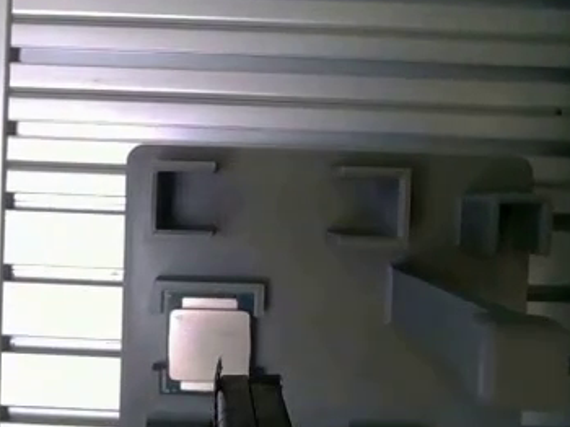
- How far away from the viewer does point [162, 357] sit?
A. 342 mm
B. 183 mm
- A.
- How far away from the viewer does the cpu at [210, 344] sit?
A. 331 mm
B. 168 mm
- A.
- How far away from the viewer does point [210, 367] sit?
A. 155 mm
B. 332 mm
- B.
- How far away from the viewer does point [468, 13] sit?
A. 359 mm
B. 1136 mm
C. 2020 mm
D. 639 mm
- A.
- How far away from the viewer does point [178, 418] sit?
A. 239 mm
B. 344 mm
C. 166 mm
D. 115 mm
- B.
